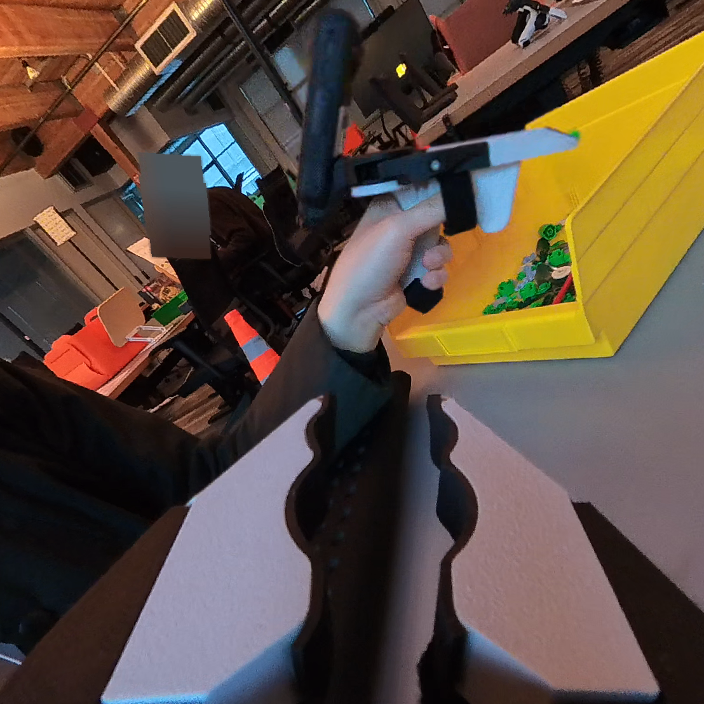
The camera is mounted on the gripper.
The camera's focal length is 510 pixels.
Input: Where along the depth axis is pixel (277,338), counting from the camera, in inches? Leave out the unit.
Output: 149.4
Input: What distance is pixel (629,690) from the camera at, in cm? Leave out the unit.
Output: 5.5
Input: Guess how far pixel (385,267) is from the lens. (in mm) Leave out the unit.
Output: 390
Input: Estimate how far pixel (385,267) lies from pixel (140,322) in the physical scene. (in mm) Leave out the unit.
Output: 3016
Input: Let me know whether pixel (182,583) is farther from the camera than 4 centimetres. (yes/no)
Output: Yes
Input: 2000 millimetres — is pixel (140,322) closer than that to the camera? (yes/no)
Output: No
